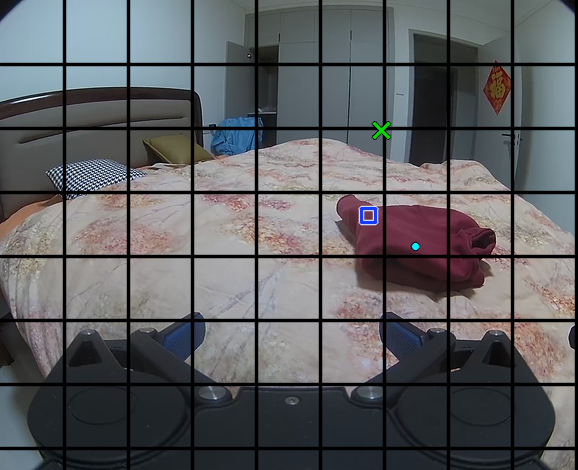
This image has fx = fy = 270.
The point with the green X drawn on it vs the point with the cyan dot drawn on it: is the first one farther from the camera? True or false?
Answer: true
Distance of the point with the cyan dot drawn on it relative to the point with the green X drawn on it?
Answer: 276 centimeters
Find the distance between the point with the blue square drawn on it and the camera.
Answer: 40 centimeters
